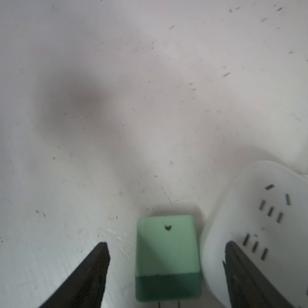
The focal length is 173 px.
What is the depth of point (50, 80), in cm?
19.0
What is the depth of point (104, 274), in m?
0.088
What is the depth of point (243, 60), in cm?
21.0
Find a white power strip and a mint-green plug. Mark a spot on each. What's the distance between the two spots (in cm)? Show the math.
White power strip: at (295, 240), depth ≈ 11.1 cm
Mint-green plug: at (168, 256), depth ≈ 10.9 cm
Gap across the image ≈ 8.2 cm
Depth gap = 11.1 - 10.9 = 0.2 cm
Distance = √(gap across the image² + depth gap²) = √(8.2² + 0.2²) = 8.2 cm
